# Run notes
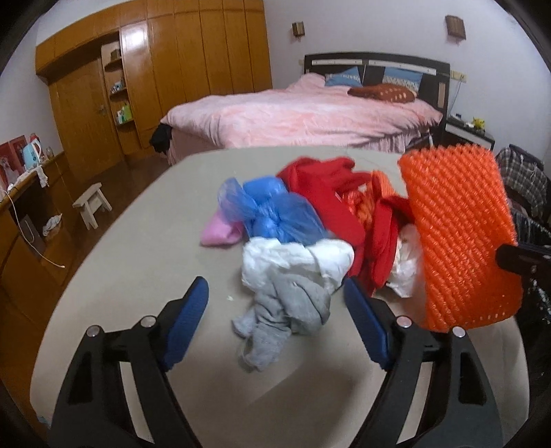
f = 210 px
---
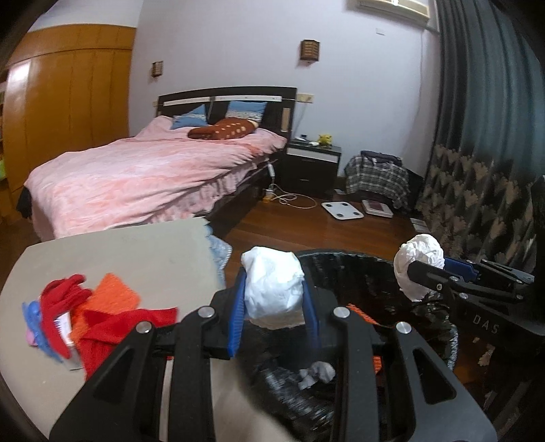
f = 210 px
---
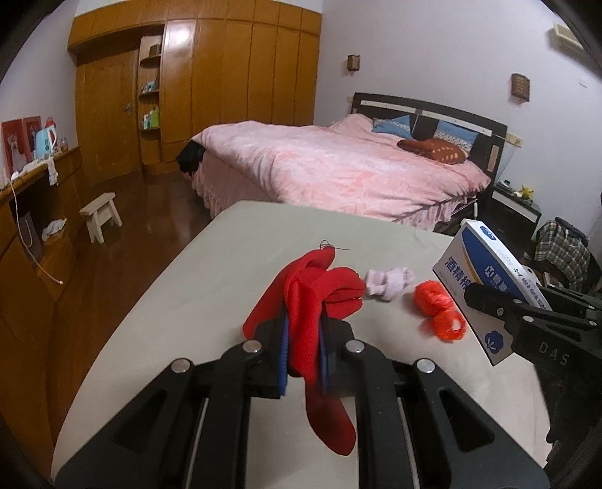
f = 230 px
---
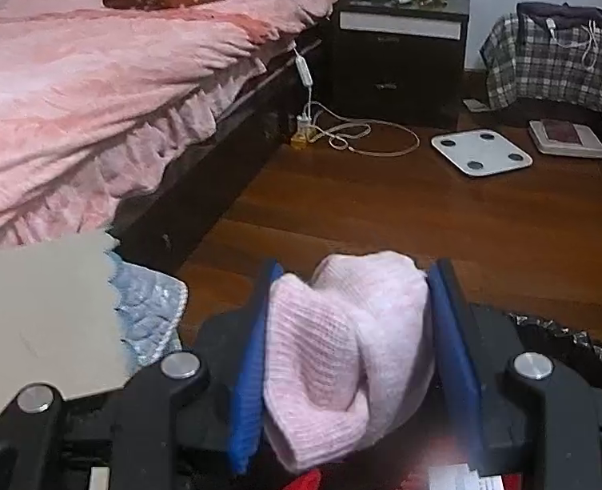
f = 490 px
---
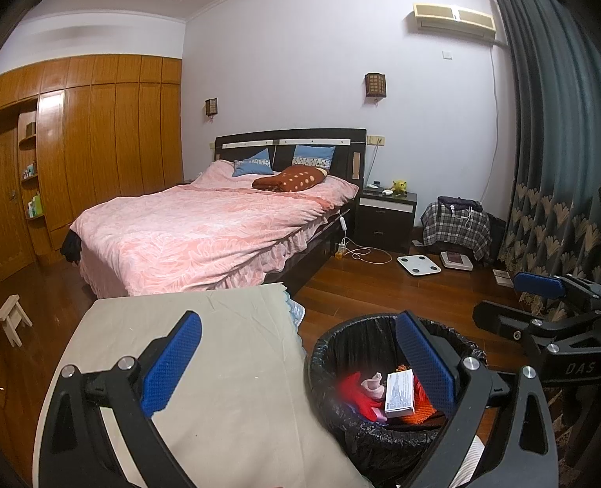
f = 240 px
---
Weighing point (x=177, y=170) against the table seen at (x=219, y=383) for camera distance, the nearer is the table seen at (x=219, y=383).
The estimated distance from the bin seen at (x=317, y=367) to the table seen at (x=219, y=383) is 6.8 in.
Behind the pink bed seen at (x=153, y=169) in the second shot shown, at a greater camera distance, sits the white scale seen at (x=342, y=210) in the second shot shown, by 38.1 in.
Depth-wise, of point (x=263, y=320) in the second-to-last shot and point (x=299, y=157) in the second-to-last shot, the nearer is point (x=263, y=320) in the second-to-last shot.
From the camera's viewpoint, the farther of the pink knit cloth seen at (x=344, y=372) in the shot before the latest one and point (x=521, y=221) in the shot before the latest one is point (x=521, y=221) in the shot before the latest one.
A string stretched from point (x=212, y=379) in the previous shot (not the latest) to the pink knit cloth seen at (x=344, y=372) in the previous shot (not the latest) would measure 1.2 in.
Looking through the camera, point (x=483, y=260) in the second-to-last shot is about 47.3 in away.
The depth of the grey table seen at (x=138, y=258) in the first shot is 8.7 in.
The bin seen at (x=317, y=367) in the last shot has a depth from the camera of 14.1 in.
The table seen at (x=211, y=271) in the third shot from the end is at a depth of 12.3 in.
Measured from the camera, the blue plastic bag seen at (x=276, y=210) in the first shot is 6.9 in away.
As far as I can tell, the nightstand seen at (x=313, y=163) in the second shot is 70.4 in from the camera.
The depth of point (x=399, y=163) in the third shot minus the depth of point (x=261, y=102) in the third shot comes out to -70.1 in.
